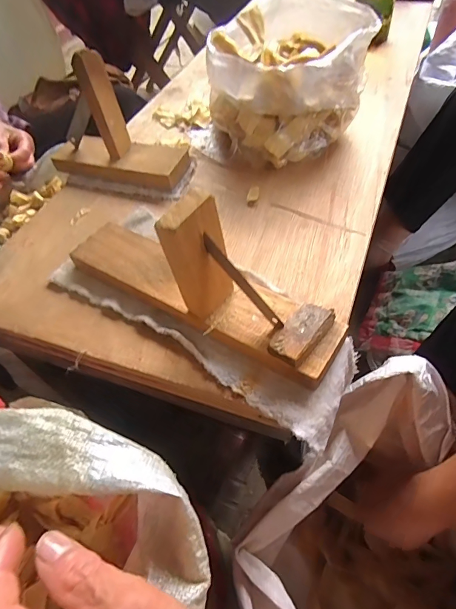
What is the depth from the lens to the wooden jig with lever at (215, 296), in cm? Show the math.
Opposite edges: (99, 229), (338, 351)
Real span across the view ≈ 22.5 cm
Apparent span = √((338 - 99)² + (351 - 229)²) = 268 px
Focal length ≈ 380 px
Distance from the camera = focal length · real span / apparent span = 380 · 22.5 / 268 = 31.9 cm
